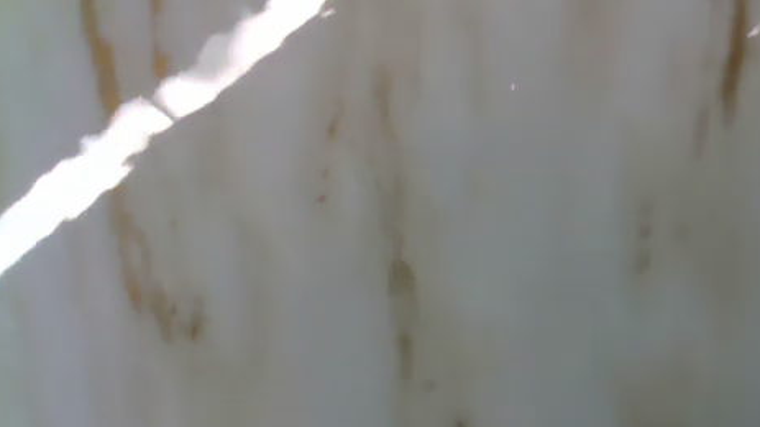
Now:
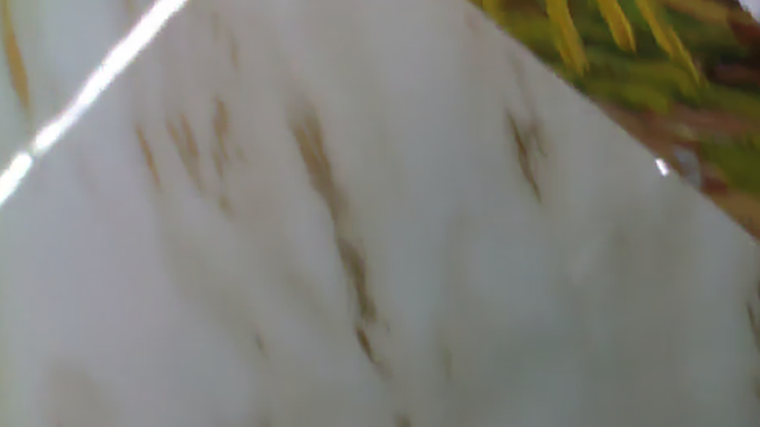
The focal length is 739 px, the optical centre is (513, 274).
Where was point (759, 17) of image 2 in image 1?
out of view
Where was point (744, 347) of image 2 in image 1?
out of view
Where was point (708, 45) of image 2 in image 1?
out of view
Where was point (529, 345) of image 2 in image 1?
out of view
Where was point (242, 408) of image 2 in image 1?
out of view
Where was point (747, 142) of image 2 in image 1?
out of view
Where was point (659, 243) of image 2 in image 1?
out of view
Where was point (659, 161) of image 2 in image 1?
out of view
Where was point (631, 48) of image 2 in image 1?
out of view
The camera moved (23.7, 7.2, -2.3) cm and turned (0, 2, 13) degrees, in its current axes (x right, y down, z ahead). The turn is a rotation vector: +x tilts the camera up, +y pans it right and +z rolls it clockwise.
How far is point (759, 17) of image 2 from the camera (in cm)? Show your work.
In image 1: out of view, so can't triangulate
Depth ≈ 33.1 cm
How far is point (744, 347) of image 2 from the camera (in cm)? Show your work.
In image 1: out of view, so can't triangulate
Depth ≈ 33.4 cm
